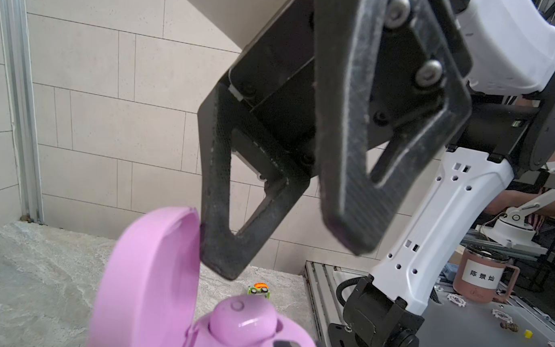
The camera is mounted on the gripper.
How much extra distance from the camera does point (x=212, y=109) have compared with the lid at (x=145, y=299)? Round it. Tell me briefly. By about 8 centimeters.
How much extra distance from the camera does point (x=551, y=321) have compared with point (x=42, y=63)? Round it. Tell me briefly. By about 12 centimeters.
How much extra distance from the camera does point (x=32, y=212) have compared with point (x=25, y=246)? Round it. Tell me briefly. By about 13 centimeters.
Need the closer of point (x=158, y=126) and point (x=79, y=285) to the camera. Tell me briefly. Closer: point (x=79, y=285)
How far apart, point to point, are point (x=79, y=285) and point (x=212, y=109)? Round it. Answer in a sentence. I'd say 51 centimeters.
